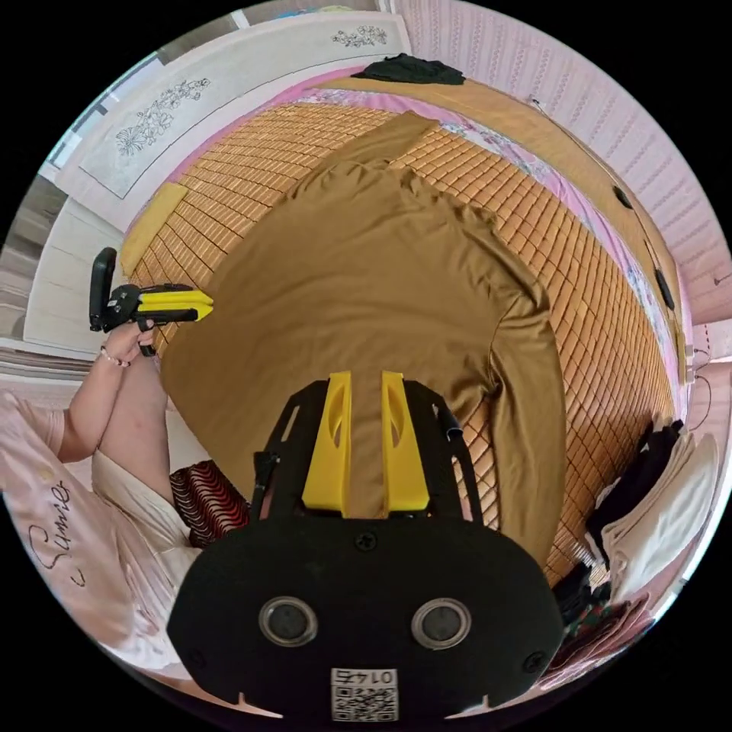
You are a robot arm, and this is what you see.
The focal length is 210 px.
Tell me the distance between the camera and pixel [409, 470]. Reply in plain English.
Pixel [409, 470] appears at a camera distance of 6.8 centimeters.
what depth is pixel [325, 540] at
Reply in plain English.
The distance between the lens and pixel [325, 540] is 4.3 centimeters.
please estimate depth for pixel [407, 476]
Reply in plain English.
Along the camera's viewing axis, pixel [407, 476] is 6.6 centimeters out.
Which one is farther, camera-wise: pixel [327, 553] or pixel [403, 492]? Reply in plain English.
Comparing pixel [327, 553] with pixel [403, 492], the object at greater depth is pixel [403, 492].
Give the depth of pixel [377, 557] relative to the camera. Reply in plain English.
The picture puts pixel [377, 557] at a depth of 4.0 centimeters.
What's the distance from my viewpoint to pixel [424, 471]? Reply in plain English.
Along the camera's viewing axis, pixel [424, 471] is 6.7 centimeters out.
